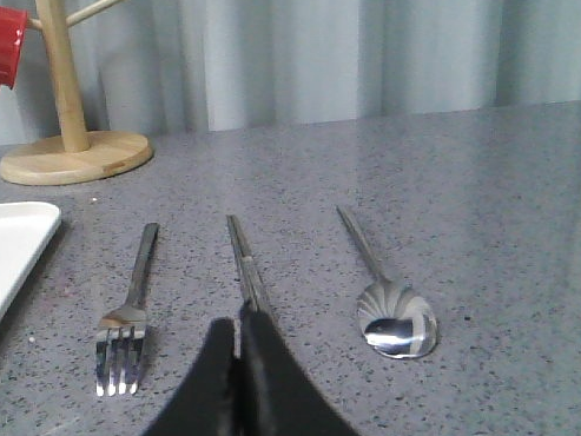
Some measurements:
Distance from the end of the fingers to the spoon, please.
roughly 19.5cm

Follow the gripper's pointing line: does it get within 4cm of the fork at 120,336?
no

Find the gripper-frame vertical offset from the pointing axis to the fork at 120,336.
down: 9.2cm

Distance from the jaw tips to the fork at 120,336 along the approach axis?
roughly 14.6cm

